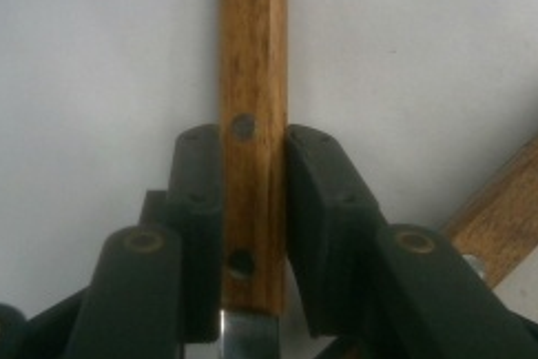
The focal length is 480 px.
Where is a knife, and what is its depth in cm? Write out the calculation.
Location: (251, 32)
Endpoints: (223, 132), (285, 133)
Size in pixels = √((285 − 223)² + (133 − 132)²) = 62 px
True size ≈ 1.1 cm
Distance from the camera = focal length × true size / size in pixels = 480 × 1.1 / 62 = 8.5 cm
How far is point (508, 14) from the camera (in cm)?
11.6
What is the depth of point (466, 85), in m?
0.114
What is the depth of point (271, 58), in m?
0.086
